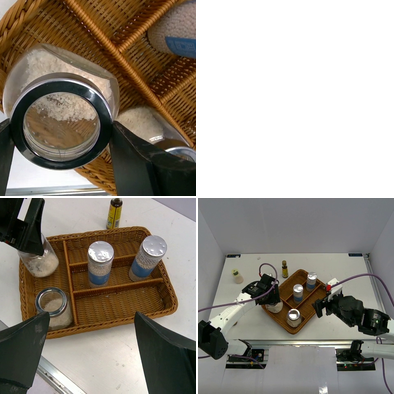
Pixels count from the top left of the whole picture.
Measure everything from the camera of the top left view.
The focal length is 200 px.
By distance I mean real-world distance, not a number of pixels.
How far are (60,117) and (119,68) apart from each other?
0.425 ft

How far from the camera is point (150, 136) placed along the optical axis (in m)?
0.224

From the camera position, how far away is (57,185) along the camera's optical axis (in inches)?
12.78

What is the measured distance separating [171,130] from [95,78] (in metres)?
0.122

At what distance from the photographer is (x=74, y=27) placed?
0.243m

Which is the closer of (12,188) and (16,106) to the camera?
(16,106)

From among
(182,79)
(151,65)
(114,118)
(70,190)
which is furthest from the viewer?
(70,190)

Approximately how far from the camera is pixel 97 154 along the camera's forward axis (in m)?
0.142

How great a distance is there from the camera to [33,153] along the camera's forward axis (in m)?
0.133

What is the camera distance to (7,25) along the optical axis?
6.91 inches

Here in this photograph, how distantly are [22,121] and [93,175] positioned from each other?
166 millimetres

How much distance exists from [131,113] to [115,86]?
10.0 cm

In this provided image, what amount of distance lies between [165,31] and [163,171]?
0.201 m

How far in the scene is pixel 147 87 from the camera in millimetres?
236

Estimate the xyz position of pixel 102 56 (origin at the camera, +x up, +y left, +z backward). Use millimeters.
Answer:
(55, -5, -266)

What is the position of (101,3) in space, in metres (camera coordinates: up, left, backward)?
(0.114, -0.004, -0.244)

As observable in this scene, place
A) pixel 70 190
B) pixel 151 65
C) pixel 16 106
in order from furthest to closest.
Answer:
pixel 70 190 > pixel 151 65 > pixel 16 106

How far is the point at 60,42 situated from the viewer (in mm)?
243

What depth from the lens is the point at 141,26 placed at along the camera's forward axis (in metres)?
0.215

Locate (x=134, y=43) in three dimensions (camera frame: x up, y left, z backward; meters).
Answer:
(0.072, -0.048, -0.274)

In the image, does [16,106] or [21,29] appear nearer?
[16,106]

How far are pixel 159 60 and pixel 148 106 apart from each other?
0.070 m

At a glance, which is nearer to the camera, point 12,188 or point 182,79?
point 182,79
